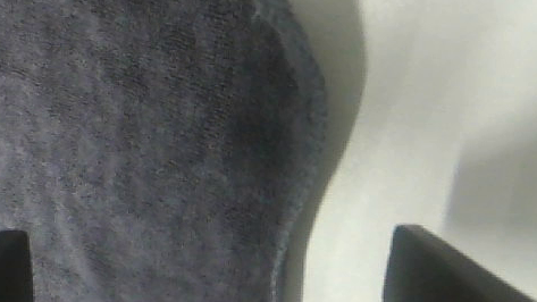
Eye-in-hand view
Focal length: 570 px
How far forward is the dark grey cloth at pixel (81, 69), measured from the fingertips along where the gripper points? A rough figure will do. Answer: 79 mm
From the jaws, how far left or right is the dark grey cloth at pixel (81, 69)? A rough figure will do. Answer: 39 mm to the left
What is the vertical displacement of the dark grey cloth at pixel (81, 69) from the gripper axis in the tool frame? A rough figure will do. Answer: 22 mm up
